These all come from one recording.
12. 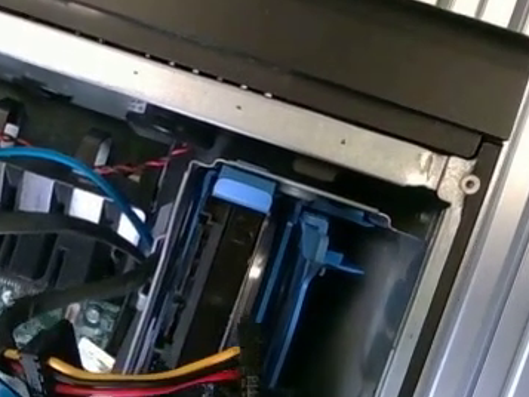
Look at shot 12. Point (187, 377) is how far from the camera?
Approx. 0.150 metres

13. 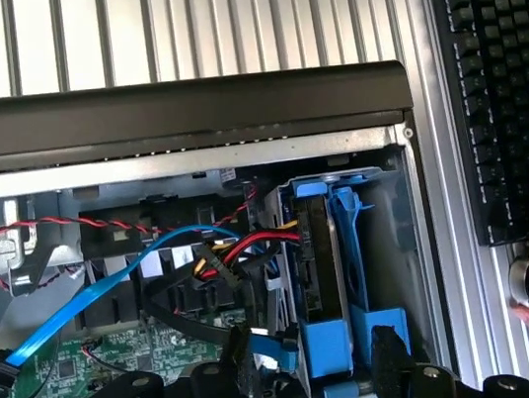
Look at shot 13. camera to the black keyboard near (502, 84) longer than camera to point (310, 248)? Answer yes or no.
Yes

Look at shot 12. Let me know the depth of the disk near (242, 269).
Approx. 0.170 metres

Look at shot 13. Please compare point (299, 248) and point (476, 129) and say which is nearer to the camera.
Point (299, 248)

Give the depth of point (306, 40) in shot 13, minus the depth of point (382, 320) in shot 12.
0.183 metres

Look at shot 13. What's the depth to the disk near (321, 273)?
Approx. 0.204 metres

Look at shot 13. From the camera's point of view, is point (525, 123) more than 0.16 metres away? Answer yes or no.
Yes

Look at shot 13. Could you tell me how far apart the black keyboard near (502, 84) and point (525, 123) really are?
Approx. 0.043 metres

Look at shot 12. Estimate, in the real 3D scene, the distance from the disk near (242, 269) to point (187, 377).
Approx. 0.035 metres

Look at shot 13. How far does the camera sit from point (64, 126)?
Approx. 0.179 metres

